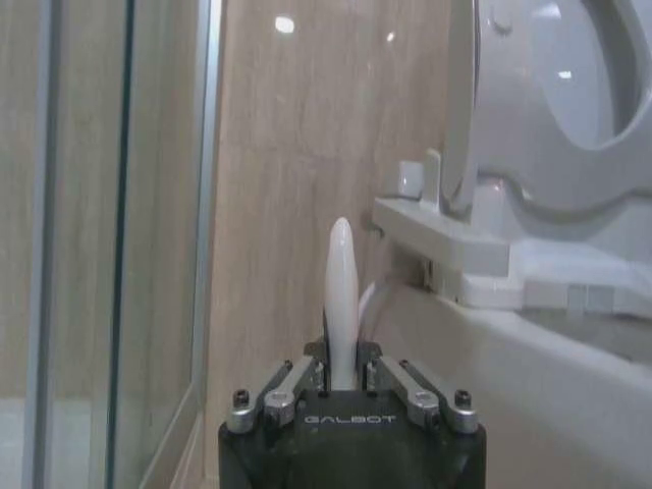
> So how far away from us is the spot at pixel (359,211) in this picture (millimeters)? Return JSON.
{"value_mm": 832}
> So how far is the spot at pixel (311,197) from the spot at pixel (442,280) (millimeters)? Return JSON.
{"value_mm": 404}
> Need to know if the spot at pixel (342,88) is further from the camera than the spot at pixel (530,451). Return JSON.
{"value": true}
> Looking at this photo, what's the depth of the spot at pixel (311,197) (millimeters)? Return JSON.
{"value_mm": 816}
> Of the spot at pixel (615,152) and the spot at pixel (377,58), which is a longer way from the camera? Return JSON.
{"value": "spot at pixel (377,58)"}
> Give me the range from the camera to the spot at pixel (442,280). Measure in millimeters. Return JSON.
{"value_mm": 502}
> What's the spatial distance between the spot at pixel (530,451) and the spot at pixel (342,88) (millimeters)? Return JSON.
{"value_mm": 701}
